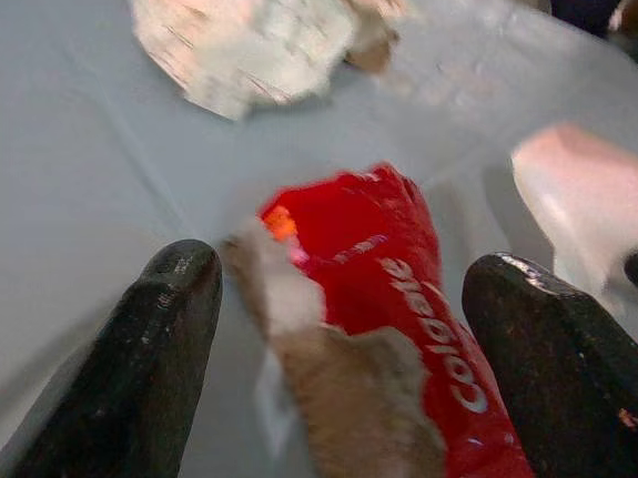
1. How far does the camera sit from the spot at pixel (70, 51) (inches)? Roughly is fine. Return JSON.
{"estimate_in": 8}
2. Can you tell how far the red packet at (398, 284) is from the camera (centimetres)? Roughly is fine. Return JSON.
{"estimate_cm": 12}
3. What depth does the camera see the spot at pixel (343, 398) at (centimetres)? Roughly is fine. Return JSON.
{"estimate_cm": 11}
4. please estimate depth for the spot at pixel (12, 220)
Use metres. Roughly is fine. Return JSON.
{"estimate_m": 0.13}
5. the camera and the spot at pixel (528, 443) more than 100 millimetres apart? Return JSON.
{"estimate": false}
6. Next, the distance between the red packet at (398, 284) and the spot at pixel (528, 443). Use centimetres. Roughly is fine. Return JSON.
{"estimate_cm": 5}
